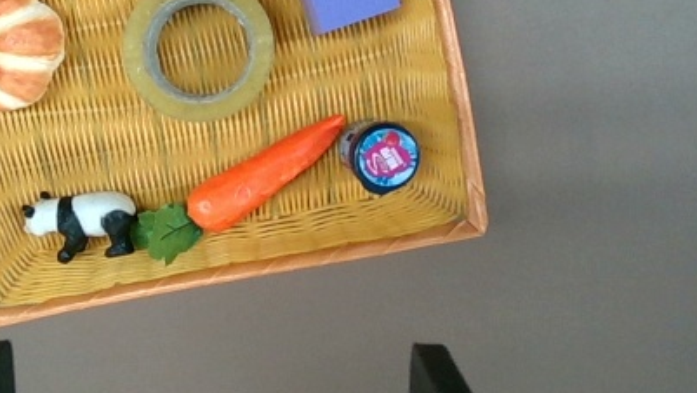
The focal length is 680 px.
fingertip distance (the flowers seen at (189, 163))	not visible
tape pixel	(252, 59)
